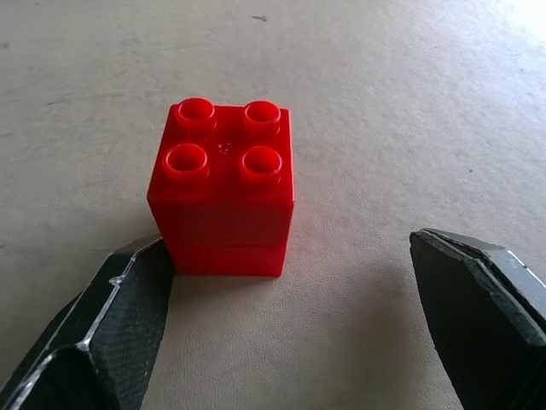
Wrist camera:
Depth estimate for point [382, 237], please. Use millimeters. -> 111 millimeters
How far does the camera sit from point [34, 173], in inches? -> 5 inches
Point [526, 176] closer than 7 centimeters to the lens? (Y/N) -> N
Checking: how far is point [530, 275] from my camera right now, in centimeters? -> 7 centimeters
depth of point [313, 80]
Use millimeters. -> 158 millimeters
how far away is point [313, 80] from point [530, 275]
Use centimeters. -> 12 centimeters
